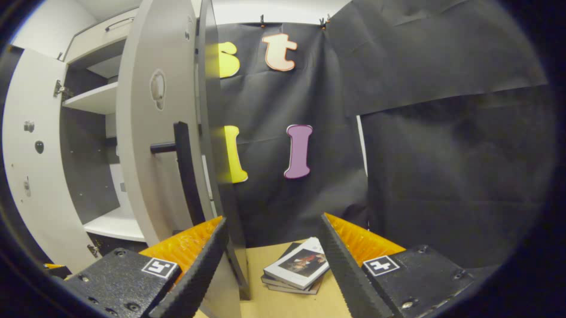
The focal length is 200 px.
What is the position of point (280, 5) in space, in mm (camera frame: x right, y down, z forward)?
(10, -1202, 914)

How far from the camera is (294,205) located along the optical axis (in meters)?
0.983

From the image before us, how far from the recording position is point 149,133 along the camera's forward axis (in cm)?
14.3

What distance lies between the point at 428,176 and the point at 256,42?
1116 millimetres

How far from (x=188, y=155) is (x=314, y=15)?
138.8 cm

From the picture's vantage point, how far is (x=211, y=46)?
0.438m

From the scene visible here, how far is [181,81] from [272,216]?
874 mm

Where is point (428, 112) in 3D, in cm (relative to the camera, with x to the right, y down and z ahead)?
(51.6, -16.8, 50.4)

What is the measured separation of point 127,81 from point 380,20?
0.895 metres

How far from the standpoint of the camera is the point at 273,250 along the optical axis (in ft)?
2.634

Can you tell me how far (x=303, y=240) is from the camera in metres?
0.902

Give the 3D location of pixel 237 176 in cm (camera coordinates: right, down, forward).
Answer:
(-21.9, 9.6, 90.1)

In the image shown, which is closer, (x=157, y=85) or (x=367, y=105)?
(x=157, y=85)

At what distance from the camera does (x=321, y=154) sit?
3.200 ft

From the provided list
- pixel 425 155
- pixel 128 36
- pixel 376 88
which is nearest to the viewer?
pixel 128 36

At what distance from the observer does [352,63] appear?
0.788 meters

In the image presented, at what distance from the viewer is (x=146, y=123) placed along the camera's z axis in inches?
5.41

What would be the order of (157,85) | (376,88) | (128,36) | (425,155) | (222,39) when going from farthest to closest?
1. (222,39)
2. (376,88)
3. (425,155)
4. (157,85)
5. (128,36)

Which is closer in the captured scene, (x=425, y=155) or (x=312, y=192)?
(x=425, y=155)

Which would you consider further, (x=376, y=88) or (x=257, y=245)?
(x=257, y=245)

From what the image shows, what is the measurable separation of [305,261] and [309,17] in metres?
1.510

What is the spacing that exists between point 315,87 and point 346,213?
0.805 metres

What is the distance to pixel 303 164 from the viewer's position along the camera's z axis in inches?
38.02
